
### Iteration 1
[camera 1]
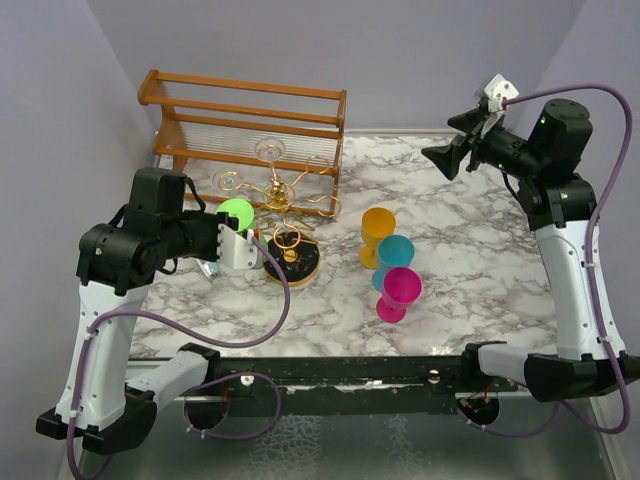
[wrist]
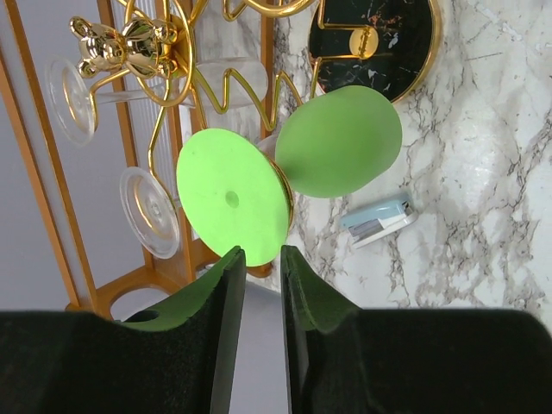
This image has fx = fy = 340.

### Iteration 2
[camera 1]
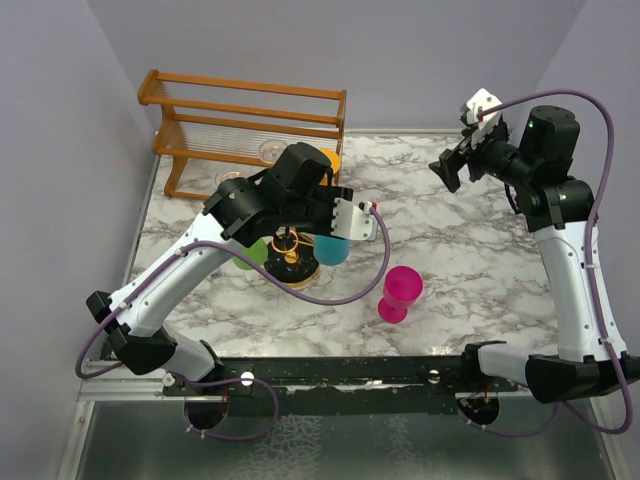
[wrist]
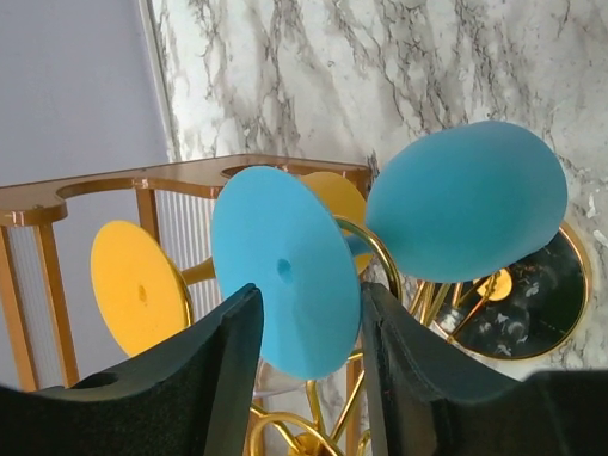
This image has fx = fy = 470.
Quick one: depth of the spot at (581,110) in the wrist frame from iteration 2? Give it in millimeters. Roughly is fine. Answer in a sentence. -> The camera is separated from the spot at (581,110) in the wrist frame from iteration 2 by 353 mm.
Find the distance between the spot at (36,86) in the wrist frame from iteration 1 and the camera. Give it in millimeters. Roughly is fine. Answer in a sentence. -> The distance between the lens and the spot at (36,86) in the wrist frame from iteration 1 is 332 mm.

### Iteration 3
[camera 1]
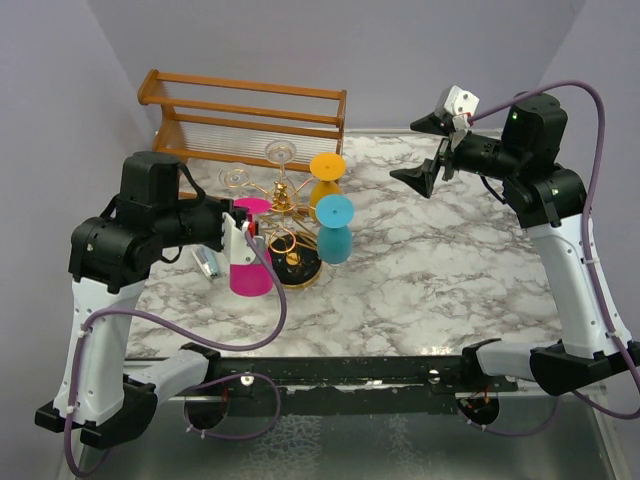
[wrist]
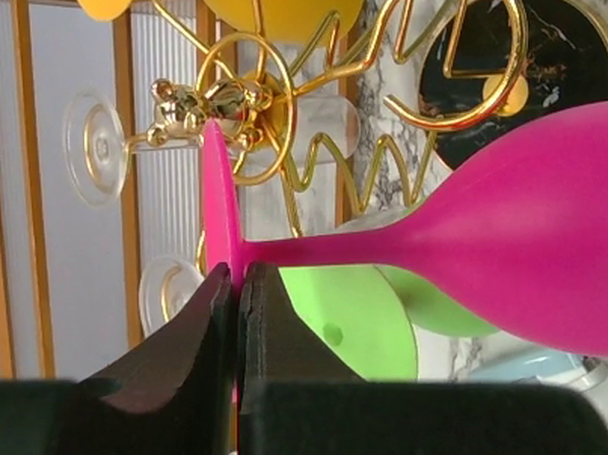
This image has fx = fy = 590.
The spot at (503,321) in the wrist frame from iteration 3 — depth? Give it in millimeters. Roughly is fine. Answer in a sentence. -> The camera is separated from the spot at (503,321) in the wrist frame from iteration 3 by 170 mm.
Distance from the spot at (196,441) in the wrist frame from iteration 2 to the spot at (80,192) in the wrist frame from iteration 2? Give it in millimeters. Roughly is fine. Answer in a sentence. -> The actual distance between the spot at (80,192) in the wrist frame from iteration 2 and the spot at (196,441) in the wrist frame from iteration 2 is close to 379 mm.
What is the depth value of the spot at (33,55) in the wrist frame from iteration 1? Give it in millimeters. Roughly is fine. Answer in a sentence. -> The camera depth at the spot at (33,55) in the wrist frame from iteration 1 is 326 mm.
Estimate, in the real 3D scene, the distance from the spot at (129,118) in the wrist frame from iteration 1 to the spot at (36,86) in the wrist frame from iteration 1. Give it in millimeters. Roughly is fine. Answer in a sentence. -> A straight line from the spot at (129,118) in the wrist frame from iteration 1 to the spot at (36,86) in the wrist frame from iteration 1 would be 172 mm long.
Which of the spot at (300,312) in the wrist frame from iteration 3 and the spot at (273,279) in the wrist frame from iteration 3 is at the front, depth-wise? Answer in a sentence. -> Between the spot at (300,312) in the wrist frame from iteration 3 and the spot at (273,279) in the wrist frame from iteration 3, the one closer to the camera is the spot at (273,279) in the wrist frame from iteration 3.
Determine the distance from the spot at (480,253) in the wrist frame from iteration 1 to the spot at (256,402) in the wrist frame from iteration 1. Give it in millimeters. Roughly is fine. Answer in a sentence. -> Measured point to point, the spot at (480,253) in the wrist frame from iteration 1 and the spot at (256,402) in the wrist frame from iteration 1 are 372 mm apart.
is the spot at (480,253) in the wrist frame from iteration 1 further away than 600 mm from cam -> No.
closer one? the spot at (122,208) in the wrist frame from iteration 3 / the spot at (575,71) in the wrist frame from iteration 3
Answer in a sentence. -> The nearer to the camera, of the spot at (122,208) in the wrist frame from iteration 3 and the spot at (575,71) in the wrist frame from iteration 3, is the spot at (575,71) in the wrist frame from iteration 3.
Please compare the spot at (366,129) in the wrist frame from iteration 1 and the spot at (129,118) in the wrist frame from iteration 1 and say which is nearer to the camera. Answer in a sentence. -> When the spot at (366,129) in the wrist frame from iteration 1 and the spot at (129,118) in the wrist frame from iteration 1 are compared by distance to the camera, the closer is the spot at (366,129) in the wrist frame from iteration 1.
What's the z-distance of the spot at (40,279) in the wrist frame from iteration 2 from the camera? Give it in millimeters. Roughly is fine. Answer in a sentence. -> The camera sees the spot at (40,279) in the wrist frame from iteration 2 at a depth of 360 mm.
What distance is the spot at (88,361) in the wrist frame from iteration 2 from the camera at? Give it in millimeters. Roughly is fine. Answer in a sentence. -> The image puts the spot at (88,361) in the wrist frame from iteration 2 at a depth of 640 mm.
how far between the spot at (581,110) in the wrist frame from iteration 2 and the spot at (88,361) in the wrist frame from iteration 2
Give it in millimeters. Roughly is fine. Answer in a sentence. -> Between the spot at (581,110) in the wrist frame from iteration 2 and the spot at (88,361) in the wrist frame from iteration 2, the distance is 640 mm.
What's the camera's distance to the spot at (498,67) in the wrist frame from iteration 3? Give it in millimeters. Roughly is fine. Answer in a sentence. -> Judging by eye, the spot at (498,67) in the wrist frame from iteration 3 is 452 mm from the camera.
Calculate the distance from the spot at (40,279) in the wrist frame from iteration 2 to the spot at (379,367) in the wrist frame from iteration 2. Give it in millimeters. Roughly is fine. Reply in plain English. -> Straight-line distance, the spot at (40,279) in the wrist frame from iteration 2 to the spot at (379,367) in the wrist frame from iteration 2: 337 mm.
